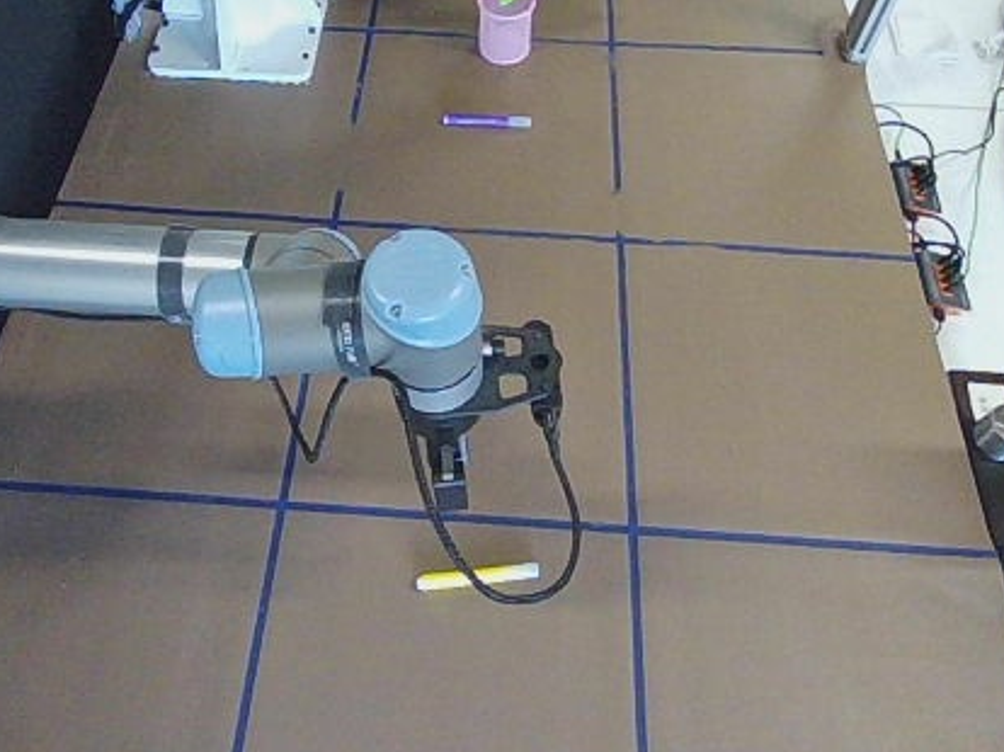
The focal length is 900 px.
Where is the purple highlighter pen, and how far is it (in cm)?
(452, 120), 135.7 cm
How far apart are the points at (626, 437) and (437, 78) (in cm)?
64.9
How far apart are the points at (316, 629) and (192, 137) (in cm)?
74.2
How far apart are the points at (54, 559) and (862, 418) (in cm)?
95.0
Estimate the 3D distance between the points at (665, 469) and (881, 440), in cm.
26.6
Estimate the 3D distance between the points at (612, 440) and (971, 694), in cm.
43.5
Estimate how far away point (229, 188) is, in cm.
128.8
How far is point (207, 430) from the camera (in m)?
1.074
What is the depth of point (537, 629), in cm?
94.7
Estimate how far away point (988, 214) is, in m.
1.394
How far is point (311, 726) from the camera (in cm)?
89.5
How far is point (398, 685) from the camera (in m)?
0.915
